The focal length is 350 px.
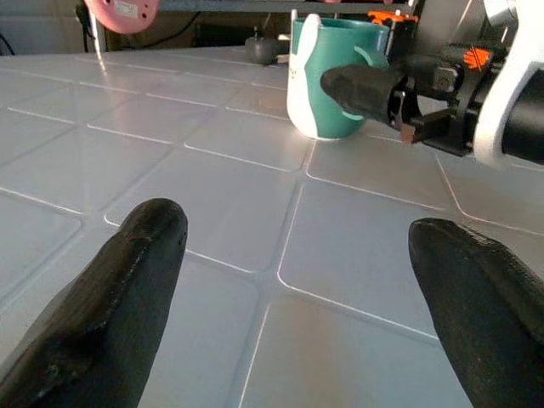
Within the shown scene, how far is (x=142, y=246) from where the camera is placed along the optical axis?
7.3 cm

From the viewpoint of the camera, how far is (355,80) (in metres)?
0.226

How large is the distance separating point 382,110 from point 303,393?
159 millimetres

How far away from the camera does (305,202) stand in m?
0.226

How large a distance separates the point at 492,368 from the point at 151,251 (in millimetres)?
72

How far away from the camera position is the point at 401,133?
194 mm

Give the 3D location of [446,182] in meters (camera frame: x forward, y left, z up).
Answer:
(0.262, -0.131, 0.017)

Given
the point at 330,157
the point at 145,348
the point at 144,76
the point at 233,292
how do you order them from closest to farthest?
the point at 145,348 → the point at 233,292 → the point at 330,157 → the point at 144,76

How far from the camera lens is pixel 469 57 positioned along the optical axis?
18.6 centimetres

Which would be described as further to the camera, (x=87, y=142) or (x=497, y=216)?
(x=87, y=142)

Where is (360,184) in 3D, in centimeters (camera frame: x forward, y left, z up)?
(25.1, -6.3, 1.5)

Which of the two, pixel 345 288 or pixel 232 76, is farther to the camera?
pixel 232 76

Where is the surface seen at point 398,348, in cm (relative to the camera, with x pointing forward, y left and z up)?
(13.8, -5.0, -5.8)

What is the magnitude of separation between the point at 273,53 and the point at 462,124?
0.441m

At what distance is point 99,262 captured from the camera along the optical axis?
68 millimetres

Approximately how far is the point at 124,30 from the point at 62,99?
242mm

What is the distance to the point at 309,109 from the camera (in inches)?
11.96

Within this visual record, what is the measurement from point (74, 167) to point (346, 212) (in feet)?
0.649

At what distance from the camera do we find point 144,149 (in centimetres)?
28.2

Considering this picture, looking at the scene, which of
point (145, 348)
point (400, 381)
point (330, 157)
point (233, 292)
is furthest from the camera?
point (330, 157)

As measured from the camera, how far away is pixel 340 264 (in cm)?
17.8

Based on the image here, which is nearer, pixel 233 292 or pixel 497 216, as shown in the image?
pixel 233 292

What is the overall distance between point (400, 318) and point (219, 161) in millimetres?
174
